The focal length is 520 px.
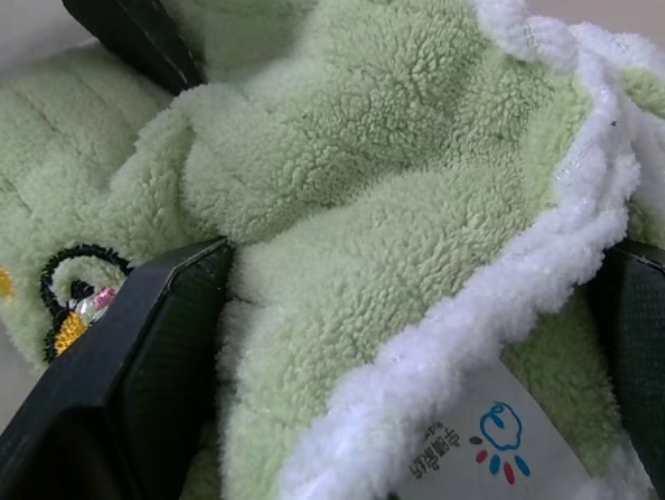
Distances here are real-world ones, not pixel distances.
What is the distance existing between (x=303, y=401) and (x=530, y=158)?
0.05m

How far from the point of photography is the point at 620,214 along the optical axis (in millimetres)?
77

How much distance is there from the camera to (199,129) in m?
0.10

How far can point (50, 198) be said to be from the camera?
0.10m

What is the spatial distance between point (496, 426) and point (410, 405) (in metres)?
0.02

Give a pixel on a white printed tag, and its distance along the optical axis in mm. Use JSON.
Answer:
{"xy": [476, 458], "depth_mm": 73}

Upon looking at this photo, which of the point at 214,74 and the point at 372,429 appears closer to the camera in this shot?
the point at 372,429

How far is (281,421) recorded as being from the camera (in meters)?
0.07

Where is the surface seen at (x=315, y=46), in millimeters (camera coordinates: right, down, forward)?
(-3, -42, 104)

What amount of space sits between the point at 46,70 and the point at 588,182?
12.2cm

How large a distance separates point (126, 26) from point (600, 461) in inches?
5.06

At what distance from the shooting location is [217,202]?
96mm

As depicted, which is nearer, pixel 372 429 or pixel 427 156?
pixel 372 429

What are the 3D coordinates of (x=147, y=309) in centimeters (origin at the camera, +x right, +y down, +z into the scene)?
(-2.4, 0.8, 6.8)

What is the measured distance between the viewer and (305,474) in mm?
63

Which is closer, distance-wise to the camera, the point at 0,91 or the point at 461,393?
the point at 461,393

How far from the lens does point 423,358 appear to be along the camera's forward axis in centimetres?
6.6

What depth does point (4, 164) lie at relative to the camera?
0.344ft
